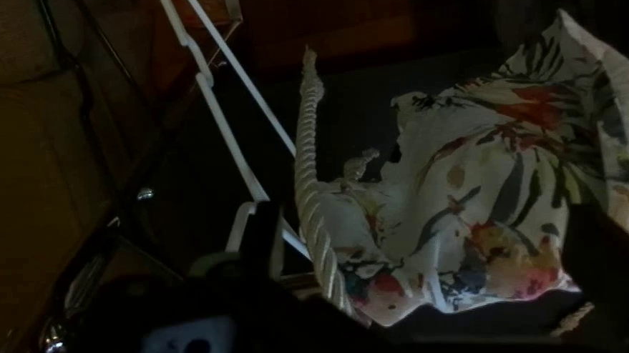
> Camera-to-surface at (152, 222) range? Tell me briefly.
40.3 cm from the camera.
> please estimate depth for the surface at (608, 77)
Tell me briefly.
Roughly 32.2 cm from the viewpoint.
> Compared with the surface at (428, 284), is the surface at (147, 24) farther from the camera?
Yes
